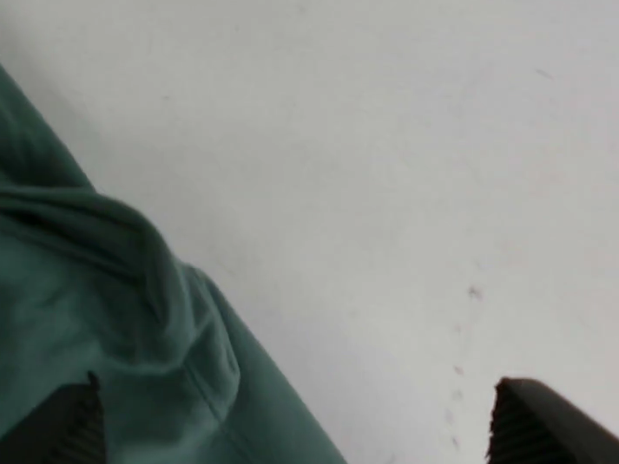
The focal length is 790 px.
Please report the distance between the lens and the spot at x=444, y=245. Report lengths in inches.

approx. 8.9 in

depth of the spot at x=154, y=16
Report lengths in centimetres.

approx. 21.0 cm

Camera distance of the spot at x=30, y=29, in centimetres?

approx. 20.2 cm

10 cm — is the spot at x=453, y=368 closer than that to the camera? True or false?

false

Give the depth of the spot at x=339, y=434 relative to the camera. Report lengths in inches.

approx. 8.4 in

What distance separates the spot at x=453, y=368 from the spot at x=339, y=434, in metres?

approx. 0.038 m

